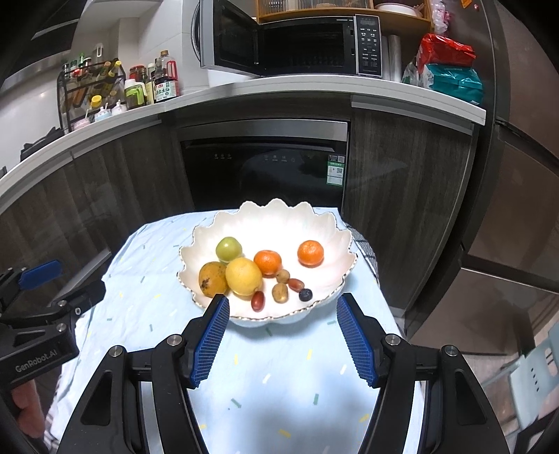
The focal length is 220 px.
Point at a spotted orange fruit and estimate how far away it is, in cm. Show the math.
Position in the image: (311, 251)
Endpoints: (297, 253), (323, 253)
Size in pixels = 323 - 297 = 26 px
Physical size ≈ 4.4 cm
Depth = focal length · physical size / size in pixels = 220 · 4.4 / 26 = 37.2 cm
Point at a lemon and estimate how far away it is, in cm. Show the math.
Position in the image: (243, 276)
Endpoints: (231, 261), (255, 291)
Size in pixels = √((255 - 231)² + (291 - 261)²) = 38 px
Physical size ≈ 5.7 cm
Depth = focal length · physical size / size in pixels = 220 · 5.7 / 38 = 33.0 cm
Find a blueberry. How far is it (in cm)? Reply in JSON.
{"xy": [305, 293], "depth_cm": 31.2}
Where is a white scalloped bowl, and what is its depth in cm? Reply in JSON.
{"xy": [278, 227], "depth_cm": 44.0}
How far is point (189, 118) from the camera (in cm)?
60.0
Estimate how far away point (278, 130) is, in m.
0.528
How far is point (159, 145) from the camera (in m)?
0.635
